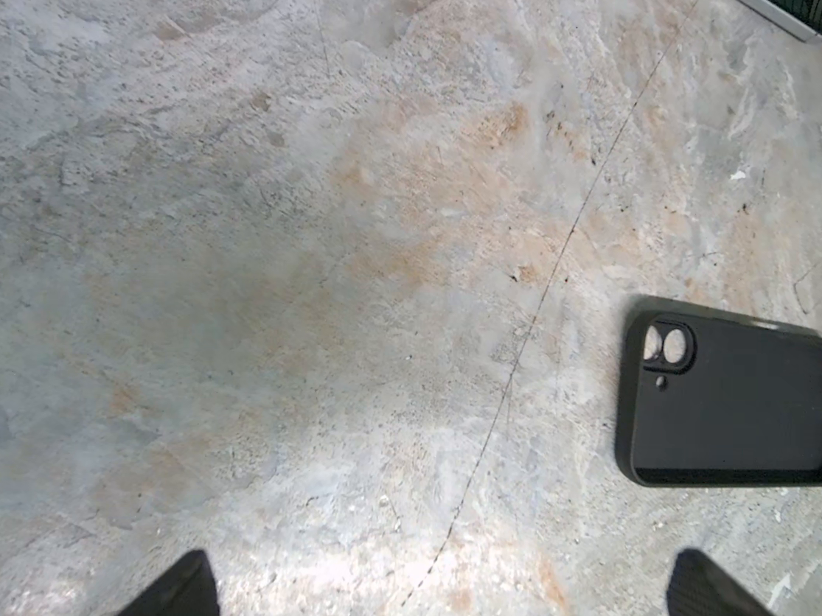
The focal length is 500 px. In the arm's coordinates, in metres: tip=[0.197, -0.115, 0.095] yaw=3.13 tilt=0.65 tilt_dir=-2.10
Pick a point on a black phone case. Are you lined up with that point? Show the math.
Black phone case: at (730, 406)
Spot straight below the gripper: (343, 464)
Error right in the picture ≈ 0.195 m
Error up in the picture ≈ 0.010 m
Picture right, in the arm's axes = (cos(yaw), sin(yaw)) = (cos(3.13), sin(3.13)) = (-1.000, 0.012)
Picture up, in the arm's axes = (-sin(yaw), cos(yaw)) = (-0.012, -1.000)
Move = error right × picture right + error up × picture up = 0.195 × (-1.000, 0.012) + 0.010 × (-0.012, -1.000) = (-0.195, -0.008) m
Target = tip + move = (0.197, -0.115) + (-0.195, -0.008) = (0.002, -0.123) m
Length of the move = √((-0.195)² + (-0.008)²) = 0.195 m
Lined up (within 0.02 m)? 0.195 ≥ 0.02, so no
